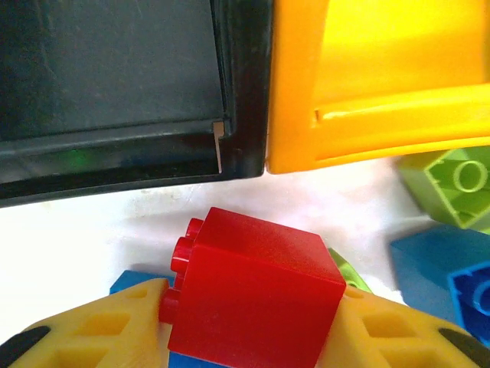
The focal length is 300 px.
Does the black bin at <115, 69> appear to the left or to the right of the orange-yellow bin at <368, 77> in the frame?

Left.

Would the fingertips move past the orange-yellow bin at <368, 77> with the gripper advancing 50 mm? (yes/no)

No.

